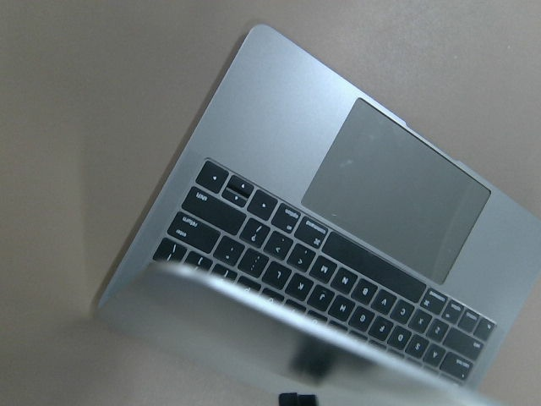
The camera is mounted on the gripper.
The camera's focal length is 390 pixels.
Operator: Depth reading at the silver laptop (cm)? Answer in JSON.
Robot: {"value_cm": 27}
